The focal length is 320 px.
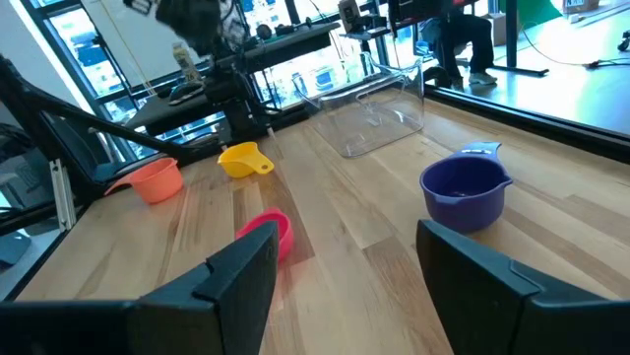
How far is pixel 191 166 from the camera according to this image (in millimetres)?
702

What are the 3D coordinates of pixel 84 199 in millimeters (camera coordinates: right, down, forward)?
(-516, 43, 683)

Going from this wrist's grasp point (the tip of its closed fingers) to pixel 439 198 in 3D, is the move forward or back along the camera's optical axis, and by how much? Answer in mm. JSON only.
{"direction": "forward", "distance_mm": 174}

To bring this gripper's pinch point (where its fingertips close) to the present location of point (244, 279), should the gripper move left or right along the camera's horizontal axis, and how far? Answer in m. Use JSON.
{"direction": "left", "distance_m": 0.028}

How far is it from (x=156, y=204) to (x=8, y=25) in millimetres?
2791

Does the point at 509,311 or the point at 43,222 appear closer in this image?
the point at 509,311

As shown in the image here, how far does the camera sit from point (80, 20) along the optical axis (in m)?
2.873

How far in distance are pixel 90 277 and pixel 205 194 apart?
0.650 feet

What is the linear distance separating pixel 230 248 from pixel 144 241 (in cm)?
46.8

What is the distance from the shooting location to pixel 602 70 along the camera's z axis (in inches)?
88.51

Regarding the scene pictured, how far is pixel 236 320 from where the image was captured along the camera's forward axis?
0.066 m

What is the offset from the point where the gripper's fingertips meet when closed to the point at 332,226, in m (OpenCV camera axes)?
(0.001, 0.036, 0.262)

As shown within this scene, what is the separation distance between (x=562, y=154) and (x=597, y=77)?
8.326 ft

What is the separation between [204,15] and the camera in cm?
48.4

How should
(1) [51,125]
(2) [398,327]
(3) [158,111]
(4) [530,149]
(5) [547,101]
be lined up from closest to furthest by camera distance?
1. (2) [398,327]
2. (4) [530,149]
3. (1) [51,125]
4. (3) [158,111]
5. (5) [547,101]

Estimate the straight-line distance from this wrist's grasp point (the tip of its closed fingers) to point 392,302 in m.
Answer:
0.178

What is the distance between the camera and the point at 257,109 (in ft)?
2.381

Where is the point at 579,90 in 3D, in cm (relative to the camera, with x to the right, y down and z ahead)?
(171.7, -59.7, 211.0)

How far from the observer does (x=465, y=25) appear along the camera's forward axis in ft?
8.726

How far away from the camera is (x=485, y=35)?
269.0 centimetres

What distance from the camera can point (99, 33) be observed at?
9.363ft

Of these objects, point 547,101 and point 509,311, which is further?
point 547,101

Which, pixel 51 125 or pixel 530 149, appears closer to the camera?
pixel 530 149

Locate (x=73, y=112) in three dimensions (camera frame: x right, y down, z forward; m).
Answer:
(-0.485, -0.129, 0.614)

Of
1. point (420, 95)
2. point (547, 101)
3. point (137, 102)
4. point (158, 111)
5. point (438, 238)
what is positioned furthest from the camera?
point (137, 102)

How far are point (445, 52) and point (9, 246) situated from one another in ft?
9.845

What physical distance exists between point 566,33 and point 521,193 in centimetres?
374.7
